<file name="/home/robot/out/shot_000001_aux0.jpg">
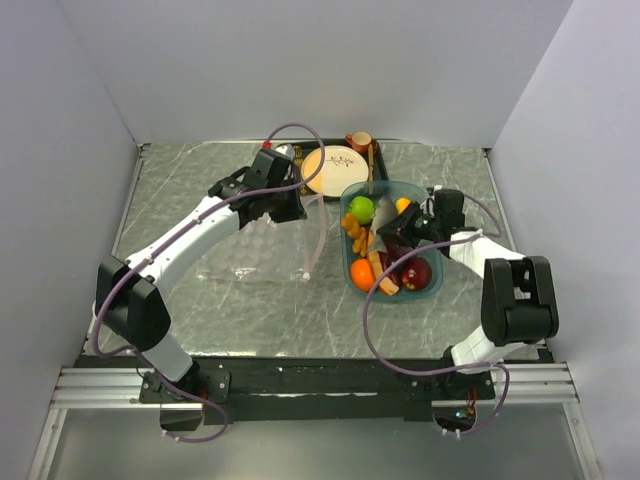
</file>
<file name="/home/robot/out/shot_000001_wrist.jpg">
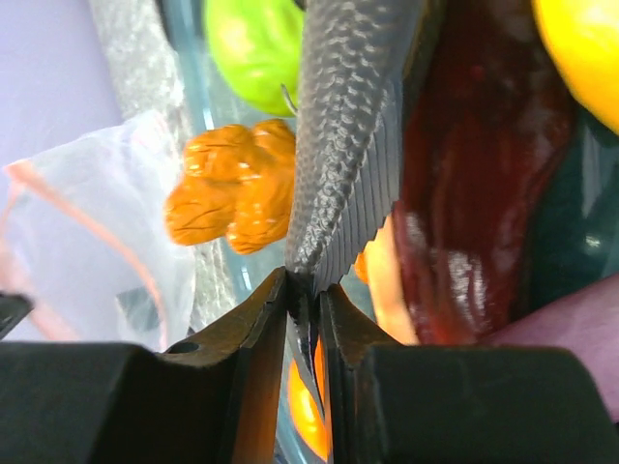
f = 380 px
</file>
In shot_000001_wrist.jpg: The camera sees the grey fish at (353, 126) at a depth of 10 centimetres.
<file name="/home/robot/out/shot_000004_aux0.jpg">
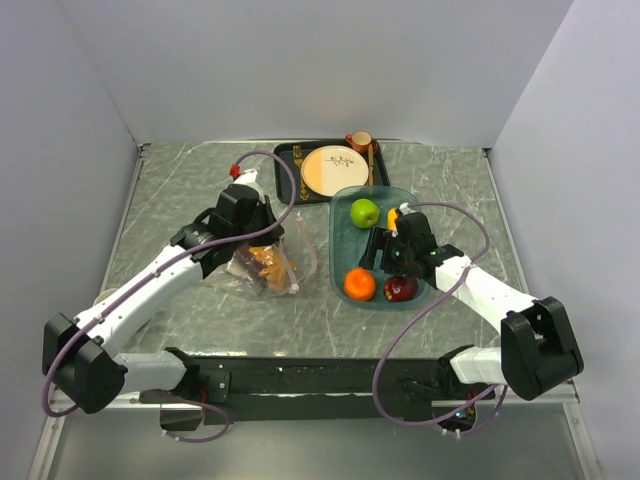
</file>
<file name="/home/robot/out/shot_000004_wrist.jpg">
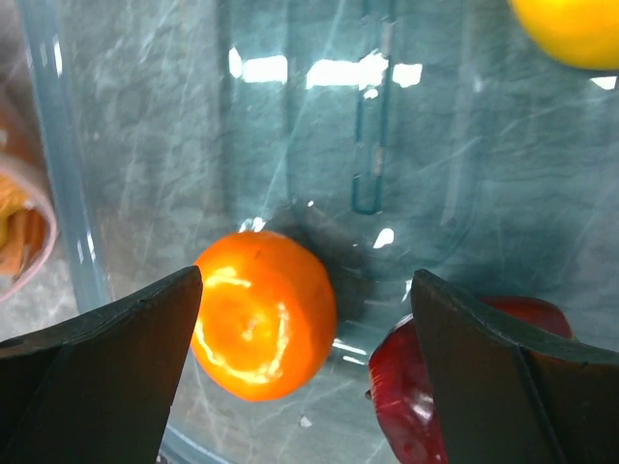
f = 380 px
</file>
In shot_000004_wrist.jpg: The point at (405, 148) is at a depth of 18 centimetres.
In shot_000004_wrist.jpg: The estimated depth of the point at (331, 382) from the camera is 24 centimetres.
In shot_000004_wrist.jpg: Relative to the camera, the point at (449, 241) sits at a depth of 19 centimetres.
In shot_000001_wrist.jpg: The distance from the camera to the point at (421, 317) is 18 centimetres.
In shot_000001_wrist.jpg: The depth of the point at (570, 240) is 15 centimetres.
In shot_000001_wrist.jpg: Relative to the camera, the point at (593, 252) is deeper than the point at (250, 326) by 5 centimetres.
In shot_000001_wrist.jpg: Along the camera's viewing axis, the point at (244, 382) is 6 centimetres out.
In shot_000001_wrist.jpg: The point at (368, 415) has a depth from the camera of 3 centimetres.
